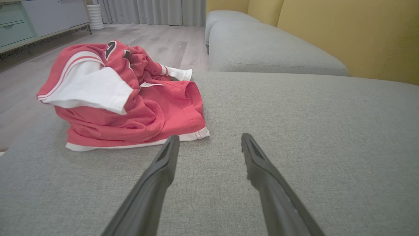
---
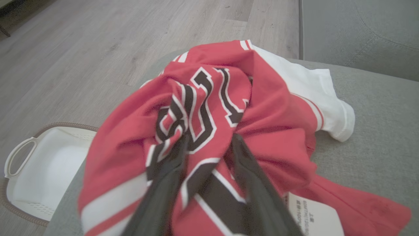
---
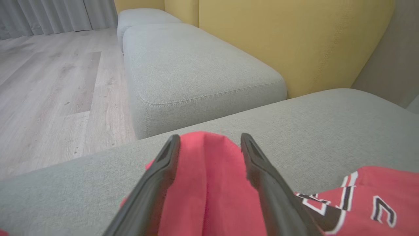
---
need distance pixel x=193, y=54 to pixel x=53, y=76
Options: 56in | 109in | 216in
56in
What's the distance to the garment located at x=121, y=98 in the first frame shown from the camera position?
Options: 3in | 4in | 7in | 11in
7in
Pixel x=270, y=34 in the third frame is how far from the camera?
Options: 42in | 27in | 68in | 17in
27in
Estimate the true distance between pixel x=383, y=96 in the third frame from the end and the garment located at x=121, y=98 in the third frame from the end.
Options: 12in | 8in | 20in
20in
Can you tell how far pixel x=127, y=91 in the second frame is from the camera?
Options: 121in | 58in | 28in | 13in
28in
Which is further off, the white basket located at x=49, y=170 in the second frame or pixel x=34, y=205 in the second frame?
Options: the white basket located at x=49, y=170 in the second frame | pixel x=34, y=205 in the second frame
the white basket located at x=49, y=170 in the second frame
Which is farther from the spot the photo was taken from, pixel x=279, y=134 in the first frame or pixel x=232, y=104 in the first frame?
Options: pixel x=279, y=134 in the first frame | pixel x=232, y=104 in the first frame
pixel x=232, y=104 in the first frame
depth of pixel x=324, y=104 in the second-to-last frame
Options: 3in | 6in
6in
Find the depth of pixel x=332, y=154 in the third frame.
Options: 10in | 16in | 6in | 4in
10in
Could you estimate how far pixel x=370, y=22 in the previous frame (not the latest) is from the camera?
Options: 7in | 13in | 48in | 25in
13in
